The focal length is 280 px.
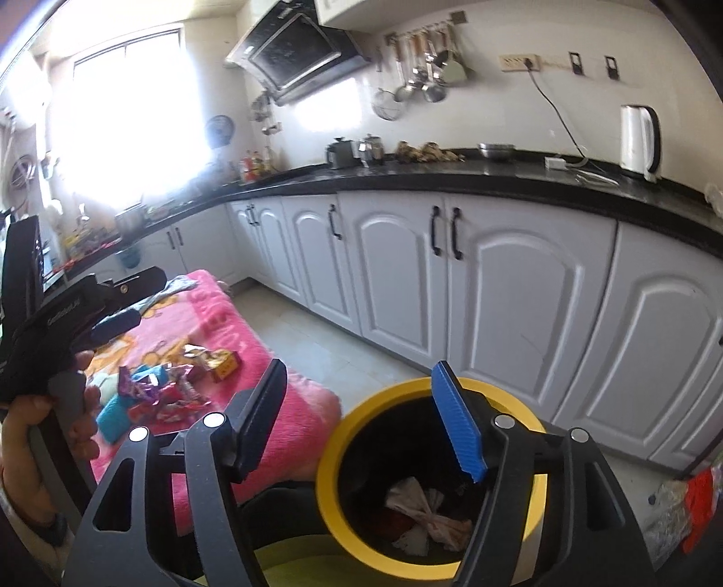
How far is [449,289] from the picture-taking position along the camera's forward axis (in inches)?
27.88

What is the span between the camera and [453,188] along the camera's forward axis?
547 mm

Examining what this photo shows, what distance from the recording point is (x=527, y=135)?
0.761m

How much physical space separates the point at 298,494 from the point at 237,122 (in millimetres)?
2681

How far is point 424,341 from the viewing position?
881mm

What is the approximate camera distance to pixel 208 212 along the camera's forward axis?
1.635 meters

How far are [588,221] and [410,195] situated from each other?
428mm

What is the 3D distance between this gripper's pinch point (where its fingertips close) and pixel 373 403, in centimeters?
24.8

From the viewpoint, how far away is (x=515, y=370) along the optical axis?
647 millimetres

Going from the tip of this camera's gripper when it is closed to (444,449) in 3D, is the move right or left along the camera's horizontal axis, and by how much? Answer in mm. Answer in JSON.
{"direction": "right", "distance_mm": 142}

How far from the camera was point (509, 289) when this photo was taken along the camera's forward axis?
572 mm

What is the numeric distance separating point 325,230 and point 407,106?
733 mm

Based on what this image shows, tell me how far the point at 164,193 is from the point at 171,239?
0.622 m

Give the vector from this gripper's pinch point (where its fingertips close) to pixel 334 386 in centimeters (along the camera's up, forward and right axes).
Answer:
(-32.2, 94.4, -10.2)

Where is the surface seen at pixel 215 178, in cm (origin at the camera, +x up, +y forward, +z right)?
(100.0, 196.0, -121.4)

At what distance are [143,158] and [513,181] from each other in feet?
8.034

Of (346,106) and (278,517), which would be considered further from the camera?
(346,106)

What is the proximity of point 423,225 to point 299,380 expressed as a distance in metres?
0.498

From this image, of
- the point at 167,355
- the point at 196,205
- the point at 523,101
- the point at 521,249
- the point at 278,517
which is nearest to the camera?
the point at 278,517

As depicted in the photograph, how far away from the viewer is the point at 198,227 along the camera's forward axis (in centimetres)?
160.8

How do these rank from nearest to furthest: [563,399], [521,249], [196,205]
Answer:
[521,249], [563,399], [196,205]

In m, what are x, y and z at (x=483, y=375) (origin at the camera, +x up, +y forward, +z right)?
(-0.234, 0.746, 0.370)

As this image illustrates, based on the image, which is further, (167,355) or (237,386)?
(167,355)

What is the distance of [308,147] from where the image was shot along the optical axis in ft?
5.522

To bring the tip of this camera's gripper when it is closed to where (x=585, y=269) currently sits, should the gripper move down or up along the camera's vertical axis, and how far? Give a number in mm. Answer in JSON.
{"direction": "up", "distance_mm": 91}

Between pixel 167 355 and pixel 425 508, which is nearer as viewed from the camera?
pixel 425 508

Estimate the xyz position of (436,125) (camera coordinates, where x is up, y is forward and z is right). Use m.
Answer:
(0.752, 1.015, 0.338)
